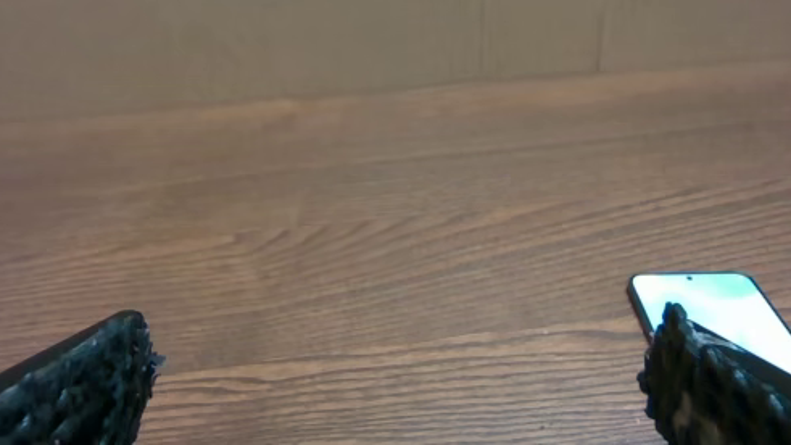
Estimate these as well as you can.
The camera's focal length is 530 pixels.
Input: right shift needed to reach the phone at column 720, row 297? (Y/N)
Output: Y.
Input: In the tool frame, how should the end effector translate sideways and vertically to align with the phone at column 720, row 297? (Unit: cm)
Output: Shift 18.6 centimeters right and 13.9 centimeters down.
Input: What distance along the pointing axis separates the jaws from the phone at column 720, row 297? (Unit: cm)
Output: Close to 17.0 centimeters.
